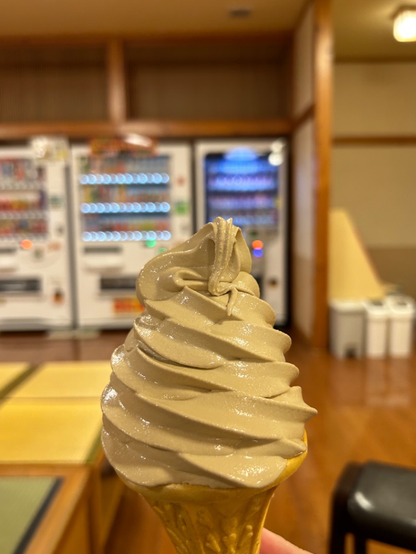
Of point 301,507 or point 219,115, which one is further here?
point 219,115

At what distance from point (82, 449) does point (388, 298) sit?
4199 mm

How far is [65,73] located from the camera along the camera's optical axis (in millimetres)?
6543

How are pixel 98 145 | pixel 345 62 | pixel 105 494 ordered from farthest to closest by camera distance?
pixel 345 62 → pixel 98 145 → pixel 105 494

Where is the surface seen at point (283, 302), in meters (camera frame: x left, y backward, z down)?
(-0.99, -6.13, 0.33)

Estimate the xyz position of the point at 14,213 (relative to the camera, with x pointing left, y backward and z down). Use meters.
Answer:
(2.47, -5.96, -0.81)

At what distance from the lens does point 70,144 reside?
20.2 ft

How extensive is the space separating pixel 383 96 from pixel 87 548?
7006mm

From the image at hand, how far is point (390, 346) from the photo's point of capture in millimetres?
4924

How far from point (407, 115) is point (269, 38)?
249 centimetres

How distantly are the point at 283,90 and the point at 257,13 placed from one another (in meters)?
1.45

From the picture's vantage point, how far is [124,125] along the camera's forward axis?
5.94 m

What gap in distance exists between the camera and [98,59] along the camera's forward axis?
6491mm

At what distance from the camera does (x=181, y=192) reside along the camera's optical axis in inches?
235

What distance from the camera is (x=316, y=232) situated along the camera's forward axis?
4.94 metres

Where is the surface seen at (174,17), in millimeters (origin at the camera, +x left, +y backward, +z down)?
(379, -5351, -2987)

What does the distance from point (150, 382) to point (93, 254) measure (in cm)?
529

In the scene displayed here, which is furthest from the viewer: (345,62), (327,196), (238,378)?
(345,62)

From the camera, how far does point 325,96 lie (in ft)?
15.7

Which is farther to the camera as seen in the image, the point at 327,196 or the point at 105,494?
the point at 327,196

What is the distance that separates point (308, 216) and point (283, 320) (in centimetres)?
153

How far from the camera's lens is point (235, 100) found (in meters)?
6.63
